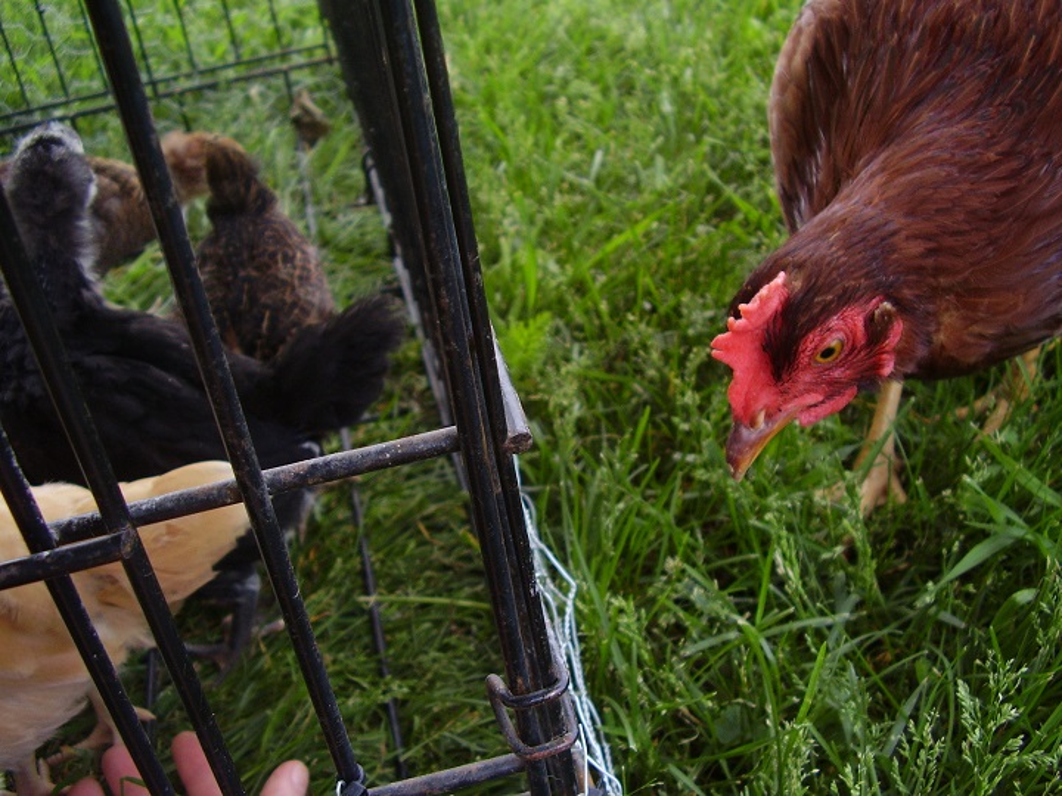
Question: Depth to the brown speckled chick seen at <255, 257>, please.
[a] 1.182 m
[b] 0.818 m
[c] 0.565 m
Answer: b

